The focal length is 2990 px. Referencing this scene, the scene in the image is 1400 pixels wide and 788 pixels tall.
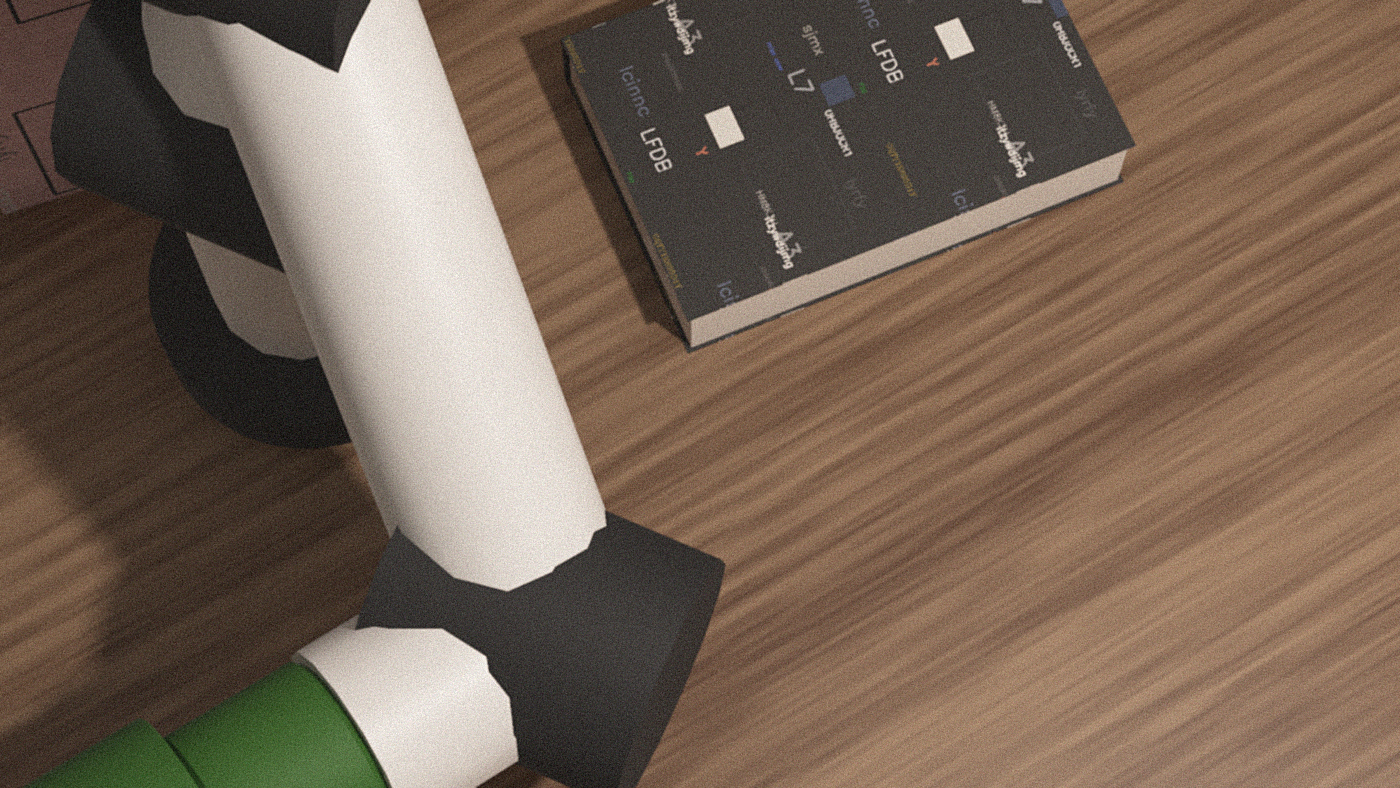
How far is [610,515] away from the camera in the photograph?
93.0cm

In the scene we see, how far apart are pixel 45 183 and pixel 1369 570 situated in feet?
1.645

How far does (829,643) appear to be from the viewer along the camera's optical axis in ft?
3.473

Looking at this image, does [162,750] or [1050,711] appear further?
[1050,711]

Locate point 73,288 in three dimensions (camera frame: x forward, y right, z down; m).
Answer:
(1.102, -0.231, -0.039)

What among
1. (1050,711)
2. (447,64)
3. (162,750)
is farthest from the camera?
(447,64)

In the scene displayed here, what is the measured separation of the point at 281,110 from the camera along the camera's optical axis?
0.854 m

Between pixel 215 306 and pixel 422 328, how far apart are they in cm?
21.0

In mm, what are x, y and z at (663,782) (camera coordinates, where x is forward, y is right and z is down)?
(1042, -13, 135)

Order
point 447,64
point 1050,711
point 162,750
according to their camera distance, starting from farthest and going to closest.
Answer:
1. point 447,64
2. point 1050,711
3. point 162,750

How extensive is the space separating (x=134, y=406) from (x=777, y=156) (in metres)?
0.251

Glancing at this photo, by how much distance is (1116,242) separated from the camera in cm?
111.0

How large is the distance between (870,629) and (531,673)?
0.197 m

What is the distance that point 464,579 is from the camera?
90.0 cm

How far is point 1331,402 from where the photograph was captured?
1089 mm

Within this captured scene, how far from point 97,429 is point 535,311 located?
0.540 ft

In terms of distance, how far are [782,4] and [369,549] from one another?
25.1 centimetres

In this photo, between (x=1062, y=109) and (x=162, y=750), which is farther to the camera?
(x=1062, y=109)

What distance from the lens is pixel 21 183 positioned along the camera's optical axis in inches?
43.03

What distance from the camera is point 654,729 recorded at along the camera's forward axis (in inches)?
36.93

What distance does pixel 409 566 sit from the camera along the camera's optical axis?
90.2 cm

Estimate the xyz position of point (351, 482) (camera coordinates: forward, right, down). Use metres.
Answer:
(1.078, -0.126, 0.032)

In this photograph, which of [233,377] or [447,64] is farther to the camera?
[447,64]
